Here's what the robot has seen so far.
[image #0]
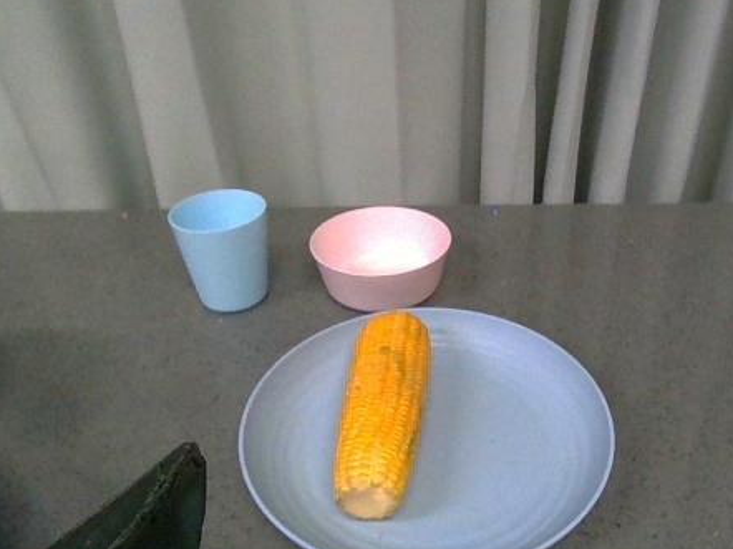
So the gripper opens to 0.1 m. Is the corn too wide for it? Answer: No.
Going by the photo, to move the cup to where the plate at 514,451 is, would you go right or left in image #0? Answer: Right.
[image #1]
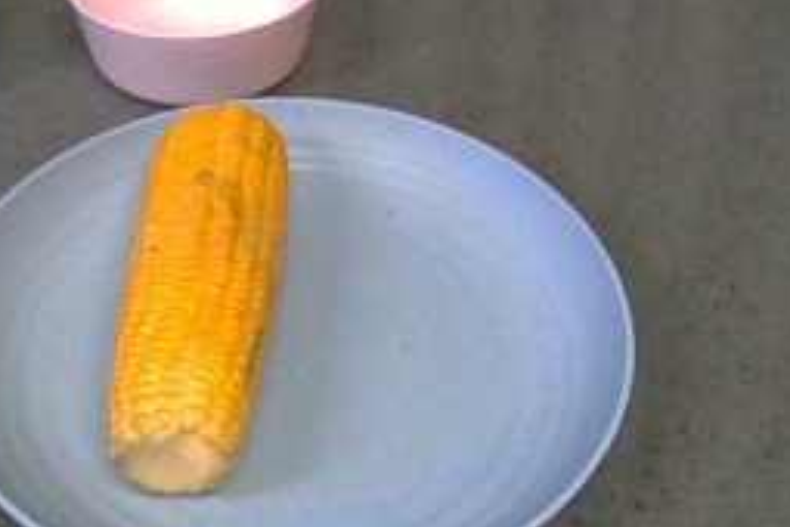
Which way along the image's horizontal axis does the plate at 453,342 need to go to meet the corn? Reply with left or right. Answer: Left.
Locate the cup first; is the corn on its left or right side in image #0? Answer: Right.
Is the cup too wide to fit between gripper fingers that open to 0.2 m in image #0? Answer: No.
